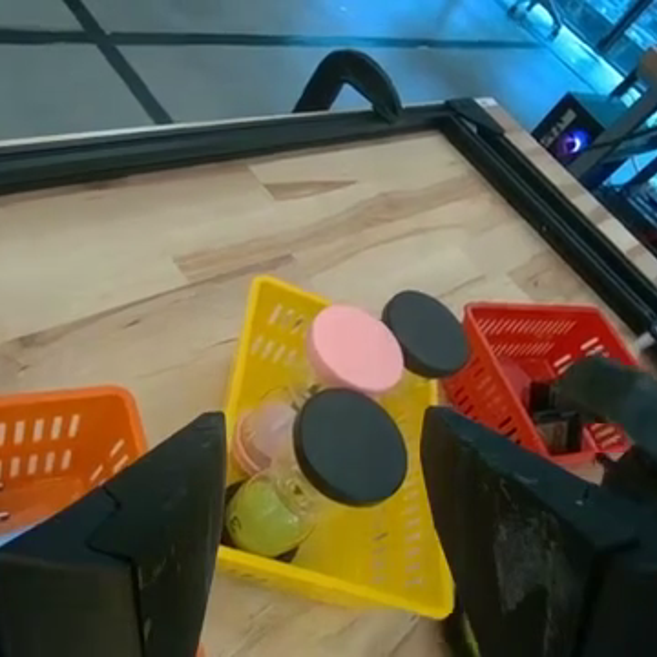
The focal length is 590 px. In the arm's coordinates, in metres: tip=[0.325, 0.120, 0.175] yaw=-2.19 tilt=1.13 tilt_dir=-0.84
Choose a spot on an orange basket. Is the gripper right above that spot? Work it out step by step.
Orange basket: pixel (48, 444)
Where the gripper would land: below the picture
Offset right in the picture ≈ -0.046 m
Offset up in the picture ≈ 0.070 m
Picture right, in the arm's axes = (cos(yaw), sin(yaw)) = (cos(-2.19), sin(-2.19)) = (-0.580, -0.814)
Picture up, in the arm's axes = (-sin(yaw), cos(yaw)) = (0.814, -0.580)
Move = offset right × picture right + offset up × picture up = -0.046 × (-0.580, -0.814) + 0.070 × (0.814, -0.580) = (0.084, -0.003) m
New position = tip + move = (0.325, 0.120) + (0.084, -0.003) = (0.409, 0.117) m
Distance to move = √(0.084² + (-0.003)²) = 0.084 m
Lined up (within 0.02 m)? 0.084 ≥ 0.02, so no
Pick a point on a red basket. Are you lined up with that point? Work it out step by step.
Red basket: pixel (526, 338)
Where the gripper would land: below the picture
Offset right in the picture ≈ 0.261 m
Offset up in the picture ≈ 0.238 m
Picture right, in the arm's axes = (cos(yaw), sin(yaw)) = (cos(-2.19), sin(-2.19)) = (-0.580, -0.814)
Picture up, in the arm's axes = (-sin(yaw), cos(yaw)) = (0.814, -0.580)
Move = offset right × picture right + offset up × picture up = 0.261 × (-0.580, -0.814) + 0.238 × (0.814, -0.580) = (0.042, -0.350) m
New position = tip + move = (0.325, 0.120) + (0.042, -0.350) = (0.367, -0.230) m
Distance to move = √(0.042² + (-0.350)²) = 0.353 m
Lined up (within 0.02 m)? 0.353 ≥ 0.02, so no
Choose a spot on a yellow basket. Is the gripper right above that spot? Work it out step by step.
Yellow basket: pixel (369, 563)
Where the gripper would land: below the picture
Offset right in the picture ≈ 0.118 m
Offset up in the picture ≈ 0.053 m
Picture right, in the arm's axes = (cos(yaw), sin(yaw)) = (cos(-2.19), sin(-2.19)) = (-0.580, -0.814)
Picture up, in the arm's axes = (-sin(yaw), cos(yaw)) = (0.814, -0.580)
Move = offset right × picture right + offset up × picture up = 0.118 × (-0.580, -0.814) + 0.053 × (0.814, -0.580) = (-0.025, -0.127) m
New position = tip + move = (0.325, 0.120) + (-0.025, -0.127) = (0.300, -0.007) m
Distance to move = √((-0.025)² + (-0.127)²) = 0.129 m
Lined up (within 0.02 m)? 0.129 ≥ 0.02, so no
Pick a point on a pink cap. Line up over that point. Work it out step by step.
Pink cap: pixel (353, 347)
Where the gripper would land: below the picture
Offset right in the picture ≈ 0.058 m
Offset up in the picture ≈ 0.101 m
Picture right, in the arm's axes = (cos(yaw), sin(yaw)) = (cos(-2.19), sin(-2.19)) = (-0.580, -0.814)
Picture up, in the arm's axes = (-sin(yaw), cos(yaw)) = (0.814, -0.580)
Move = offset right × picture right + offset up × picture up = 0.058 × (-0.580, -0.814) + 0.101 × (0.814, -0.580) = (0.049, -0.106) m
New position = tip + move = (0.325, 0.120) + (0.049, -0.106) = (0.374, 0.014) m
Distance to move = √(0.049² + (-0.106)²) = 0.117 m
Lined up before moving (within 0.02 m)? 0.117 ≥ 0.02, so no
